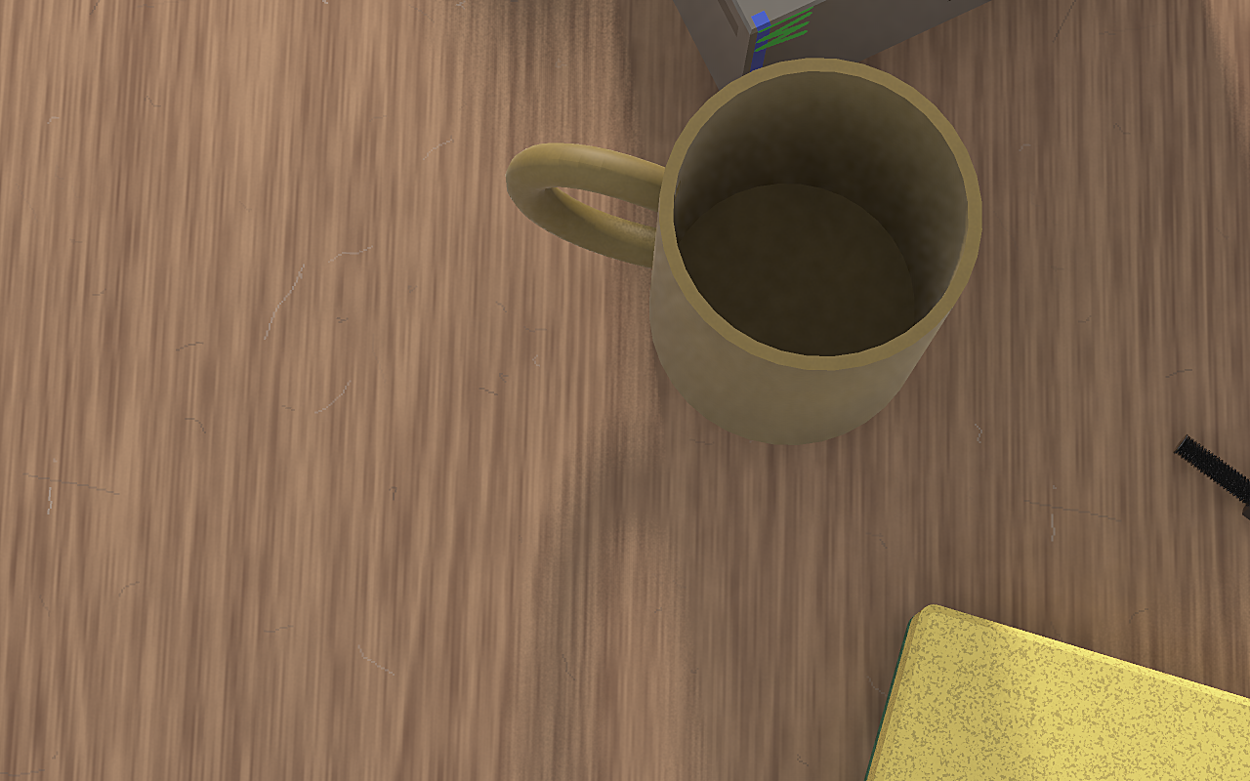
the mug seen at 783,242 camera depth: 59.6 cm
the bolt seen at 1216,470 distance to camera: 58.4 cm
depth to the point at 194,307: 59.5 cm
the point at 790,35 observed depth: 56.0 cm
